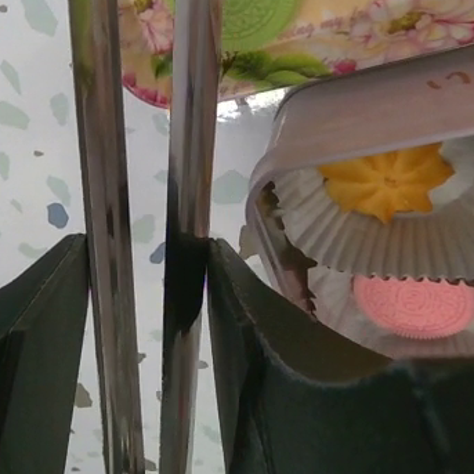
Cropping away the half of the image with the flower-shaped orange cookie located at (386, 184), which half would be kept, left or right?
left

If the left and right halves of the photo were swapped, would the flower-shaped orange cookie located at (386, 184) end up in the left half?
yes

